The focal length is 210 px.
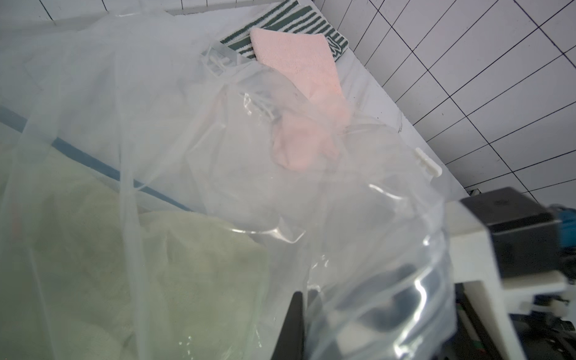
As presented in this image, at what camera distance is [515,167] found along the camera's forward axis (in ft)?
1.47

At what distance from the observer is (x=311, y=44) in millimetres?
481

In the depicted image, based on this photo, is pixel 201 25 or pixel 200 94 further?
pixel 201 25

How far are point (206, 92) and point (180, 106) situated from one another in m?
0.05

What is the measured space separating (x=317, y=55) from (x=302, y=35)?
0.192 ft

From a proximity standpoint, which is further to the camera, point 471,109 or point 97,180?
point 471,109

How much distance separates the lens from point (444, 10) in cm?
42.6

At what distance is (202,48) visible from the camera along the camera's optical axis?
40.0cm

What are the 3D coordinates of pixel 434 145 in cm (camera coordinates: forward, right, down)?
(55.3, 40.4, -8.8)

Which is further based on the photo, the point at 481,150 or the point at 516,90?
the point at 481,150

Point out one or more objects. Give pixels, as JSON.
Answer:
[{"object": "cream folded towel", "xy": [121, 267]}]

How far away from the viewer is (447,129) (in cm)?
51.6

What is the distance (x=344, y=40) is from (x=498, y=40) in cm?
31.4

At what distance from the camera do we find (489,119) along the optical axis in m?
0.45

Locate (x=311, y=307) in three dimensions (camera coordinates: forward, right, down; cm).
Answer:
(8.1, 0.9, 4.7)

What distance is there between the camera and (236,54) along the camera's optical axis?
1.368ft

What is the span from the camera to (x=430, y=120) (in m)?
0.54

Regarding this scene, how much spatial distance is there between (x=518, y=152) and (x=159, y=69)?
73.6 centimetres
